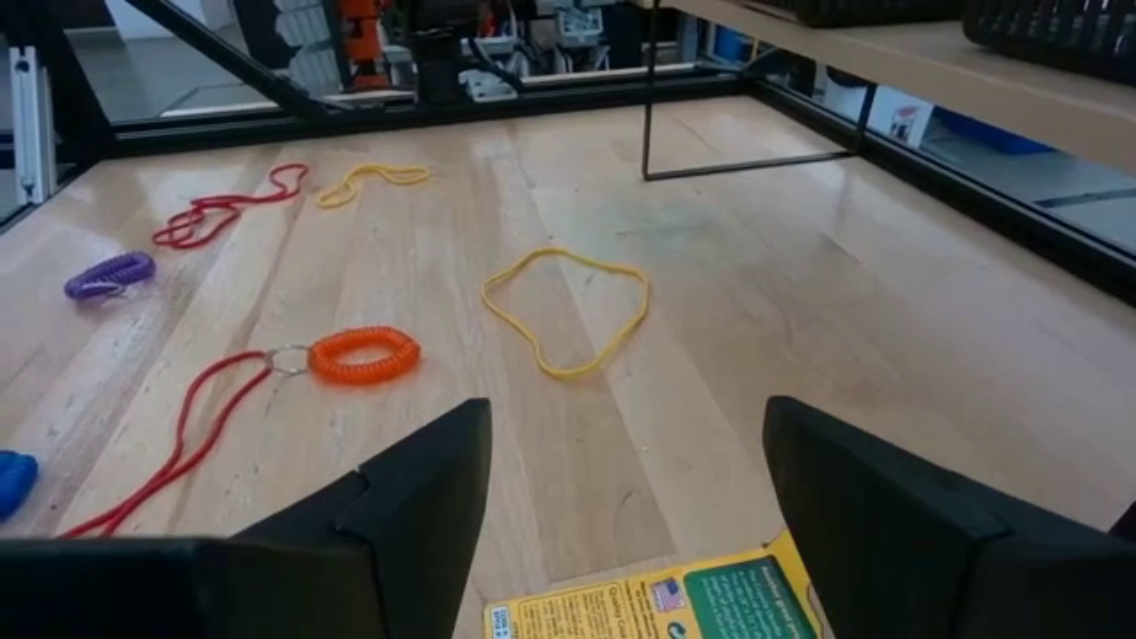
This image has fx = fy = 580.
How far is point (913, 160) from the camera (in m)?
0.469
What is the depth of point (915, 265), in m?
0.372
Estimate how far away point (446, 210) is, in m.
0.464
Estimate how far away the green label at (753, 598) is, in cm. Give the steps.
Real size: about 3.4 cm
Endpoints: (689, 598), (794, 598)
Size in pixels = 794 - 689 = 105 px
Distance from the camera = focal length * real size / size in pixels = 580 * 3.4 / 105 = 18.8 cm
